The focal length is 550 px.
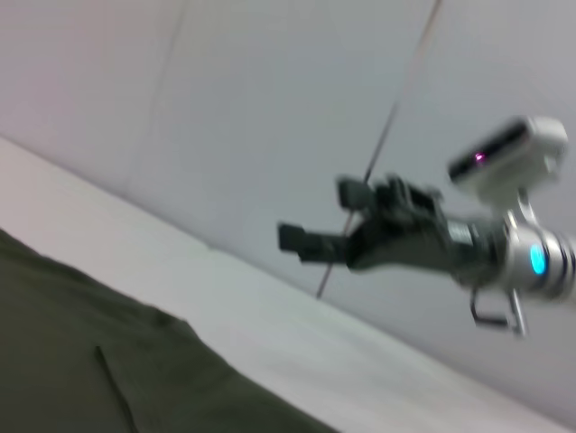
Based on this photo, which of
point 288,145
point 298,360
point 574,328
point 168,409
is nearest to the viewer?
point 168,409

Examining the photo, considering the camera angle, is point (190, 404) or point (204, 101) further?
point (204, 101)

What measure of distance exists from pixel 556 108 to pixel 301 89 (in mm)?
350

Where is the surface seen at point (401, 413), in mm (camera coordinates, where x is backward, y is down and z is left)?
(-554, 197, -113)

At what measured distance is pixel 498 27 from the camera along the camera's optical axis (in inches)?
29.13

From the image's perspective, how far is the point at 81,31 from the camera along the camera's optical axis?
966 millimetres

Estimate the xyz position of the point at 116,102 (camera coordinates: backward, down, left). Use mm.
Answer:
(-955, -197, 297)

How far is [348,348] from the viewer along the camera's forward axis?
0.674m

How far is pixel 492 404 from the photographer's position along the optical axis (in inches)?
27.12

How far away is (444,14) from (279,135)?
287 millimetres

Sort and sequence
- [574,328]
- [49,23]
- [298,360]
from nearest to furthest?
1. [298,360]
2. [574,328]
3. [49,23]

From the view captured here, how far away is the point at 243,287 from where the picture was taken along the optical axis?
742mm

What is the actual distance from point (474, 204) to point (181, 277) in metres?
0.406

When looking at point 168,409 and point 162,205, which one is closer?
point 168,409

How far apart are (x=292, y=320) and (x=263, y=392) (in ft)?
0.820

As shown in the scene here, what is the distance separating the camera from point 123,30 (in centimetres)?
94.1

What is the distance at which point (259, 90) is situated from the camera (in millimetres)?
864

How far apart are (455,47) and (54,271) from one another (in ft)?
1.906

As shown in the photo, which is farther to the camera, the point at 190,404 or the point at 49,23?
the point at 49,23

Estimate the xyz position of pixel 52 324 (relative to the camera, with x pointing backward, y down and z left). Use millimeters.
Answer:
(-436, 86, 186)

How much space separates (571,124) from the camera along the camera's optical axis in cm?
71.8

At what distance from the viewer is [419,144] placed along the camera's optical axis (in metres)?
0.783

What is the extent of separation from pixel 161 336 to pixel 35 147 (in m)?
0.675
